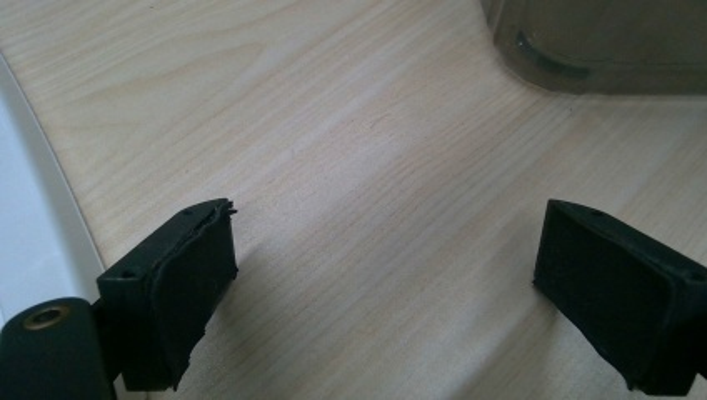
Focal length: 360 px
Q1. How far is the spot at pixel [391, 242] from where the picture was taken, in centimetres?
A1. 10.9

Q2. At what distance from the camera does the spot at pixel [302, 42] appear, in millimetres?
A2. 147

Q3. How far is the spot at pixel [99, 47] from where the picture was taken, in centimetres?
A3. 14.6

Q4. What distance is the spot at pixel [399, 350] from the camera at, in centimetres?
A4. 9.6

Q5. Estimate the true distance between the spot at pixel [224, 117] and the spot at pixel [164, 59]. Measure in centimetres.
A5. 4.1

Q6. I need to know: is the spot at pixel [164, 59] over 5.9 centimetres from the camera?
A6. yes

